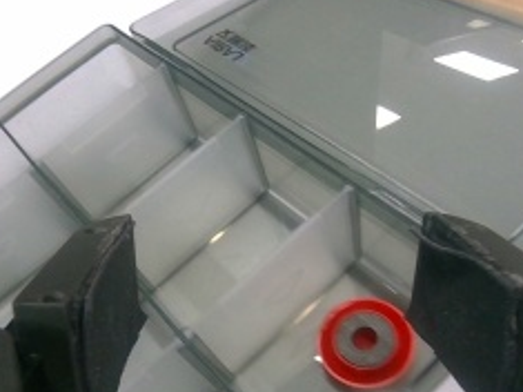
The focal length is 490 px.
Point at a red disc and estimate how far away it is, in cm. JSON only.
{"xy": [366, 344], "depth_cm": 15.1}
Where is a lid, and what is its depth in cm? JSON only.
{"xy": [479, 114], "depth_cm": 19.0}
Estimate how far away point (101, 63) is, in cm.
21.5
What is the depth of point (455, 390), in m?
0.145
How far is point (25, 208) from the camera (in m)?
0.185
